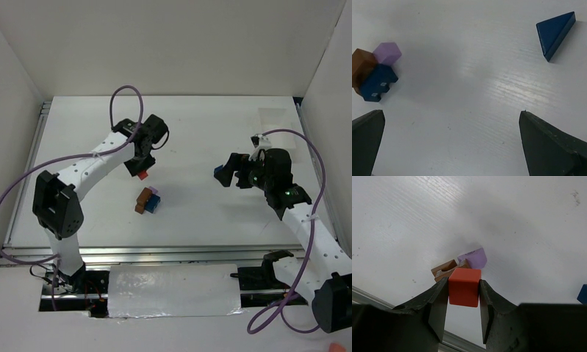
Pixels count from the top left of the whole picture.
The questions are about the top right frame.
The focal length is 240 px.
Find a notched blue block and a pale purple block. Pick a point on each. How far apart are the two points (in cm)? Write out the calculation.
Notched blue block: pixel (378, 82), depth ≈ 37.8 cm
Pale purple block: pixel (388, 52), depth ≈ 38.7 cm
Difference across the image ≈ 5.0 cm
Depth difference = 38.7 - 37.8 = 0.9 cm
Total distance = √(difference across the image² + depth difference²) = √(5.0² + 0.9²) = 5.1 cm
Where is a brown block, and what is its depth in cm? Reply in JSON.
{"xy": [357, 68], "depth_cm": 36.8}
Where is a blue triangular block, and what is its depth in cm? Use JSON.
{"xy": [556, 33], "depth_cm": 25.9}
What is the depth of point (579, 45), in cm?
27.2
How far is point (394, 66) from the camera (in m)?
0.405
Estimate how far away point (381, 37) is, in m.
0.428
